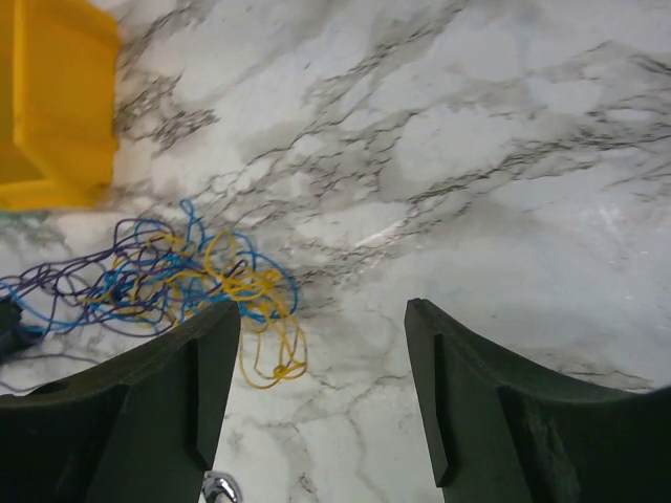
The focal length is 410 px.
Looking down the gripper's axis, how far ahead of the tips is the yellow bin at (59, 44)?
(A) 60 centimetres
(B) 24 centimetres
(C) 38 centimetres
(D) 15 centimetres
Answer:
(B) 24 centimetres
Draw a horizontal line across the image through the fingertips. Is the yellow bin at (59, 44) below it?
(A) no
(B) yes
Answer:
(A) no
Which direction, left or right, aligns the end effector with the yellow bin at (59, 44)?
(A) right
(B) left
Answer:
(B) left
